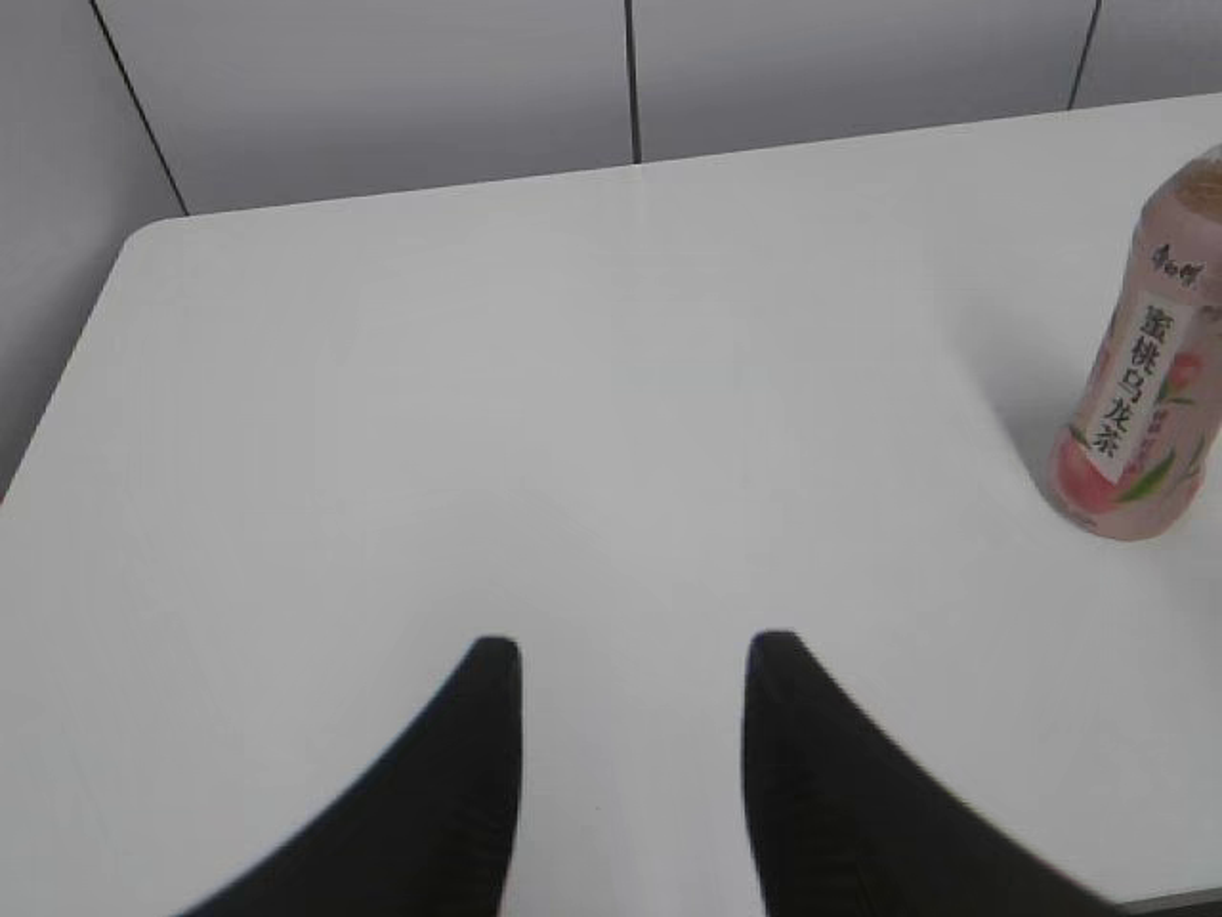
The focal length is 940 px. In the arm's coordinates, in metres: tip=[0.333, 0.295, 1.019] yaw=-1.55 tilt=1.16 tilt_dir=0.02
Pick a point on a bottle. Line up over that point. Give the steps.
Bottle: at (1127, 467)
Going straight down, the gripper lands: below the image
Gap right in the image: about 0.221 m
Gap up in the image: about 0.223 m
Image right, in the arm's axes = (cos(yaw), sin(yaw)) = (cos(-1.55), sin(-1.55)) = (0.021, -1.000)
Image up, in the arm's axes = (-sin(yaw), cos(yaw)) = (1.000, 0.021)
Move = gap right * image right + gap up * image up = 0.221 * (0.021, -1.000) + 0.223 * (1.000, 0.021) = (0.228, -0.216) m
Goal = tip + move = (0.333, 0.295) + (0.228, -0.216) = (0.561, 0.079) m
Distance to move = sqrt(0.228^2 + (-0.216)^2) = 0.314 m
Already lined up (within 0.02 m)? 0.314 >= 0.02, so no
